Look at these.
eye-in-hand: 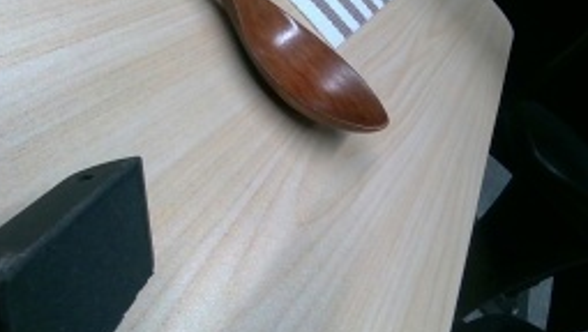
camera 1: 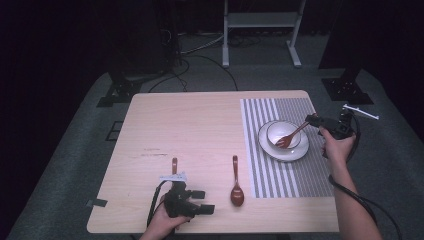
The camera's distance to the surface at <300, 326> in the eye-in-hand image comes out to 13.6cm.
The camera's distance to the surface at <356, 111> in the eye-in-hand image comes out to 17.8cm.
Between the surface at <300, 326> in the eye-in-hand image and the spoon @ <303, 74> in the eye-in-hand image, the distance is 8.4cm.
